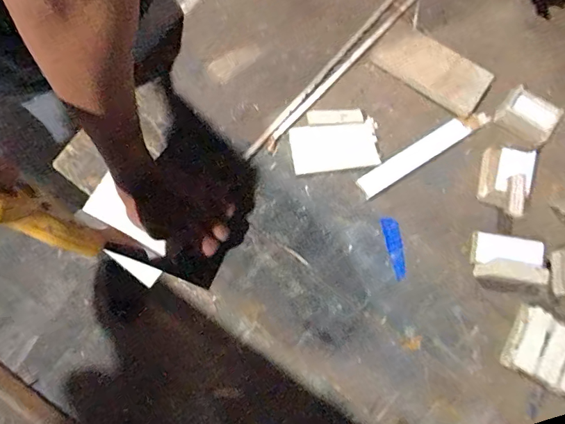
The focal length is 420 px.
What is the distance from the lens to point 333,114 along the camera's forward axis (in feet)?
1.837

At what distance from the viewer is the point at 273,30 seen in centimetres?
58.9

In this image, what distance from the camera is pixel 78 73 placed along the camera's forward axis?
30.4 centimetres

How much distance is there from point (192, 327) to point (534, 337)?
3.178 feet

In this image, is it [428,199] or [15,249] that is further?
[15,249]

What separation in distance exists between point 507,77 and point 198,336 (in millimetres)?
1037

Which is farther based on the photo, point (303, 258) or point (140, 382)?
point (140, 382)

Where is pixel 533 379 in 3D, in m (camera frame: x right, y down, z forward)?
(0.290, 0.195, 0.500)

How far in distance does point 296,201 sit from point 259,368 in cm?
85.5

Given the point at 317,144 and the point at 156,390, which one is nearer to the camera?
the point at 317,144

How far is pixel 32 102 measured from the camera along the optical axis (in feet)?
1.637

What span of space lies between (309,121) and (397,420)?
378 millimetres

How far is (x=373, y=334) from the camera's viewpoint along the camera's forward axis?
50.8 centimetres

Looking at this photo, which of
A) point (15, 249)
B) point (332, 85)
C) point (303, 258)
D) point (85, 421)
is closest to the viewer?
point (303, 258)

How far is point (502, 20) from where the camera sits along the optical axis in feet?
2.016

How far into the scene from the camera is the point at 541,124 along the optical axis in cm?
55.9

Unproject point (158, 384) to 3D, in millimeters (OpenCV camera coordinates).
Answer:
(-365, 505, 1207)

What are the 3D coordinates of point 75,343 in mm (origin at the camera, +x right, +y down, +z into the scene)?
(-607, 386, 1196)

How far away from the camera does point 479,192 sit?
550 millimetres

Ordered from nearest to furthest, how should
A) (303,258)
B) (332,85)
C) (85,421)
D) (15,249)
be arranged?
(303,258), (332,85), (85,421), (15,249)

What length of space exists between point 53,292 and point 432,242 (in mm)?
1132

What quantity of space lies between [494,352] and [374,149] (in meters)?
0.285

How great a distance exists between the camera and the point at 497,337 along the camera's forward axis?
514 mm
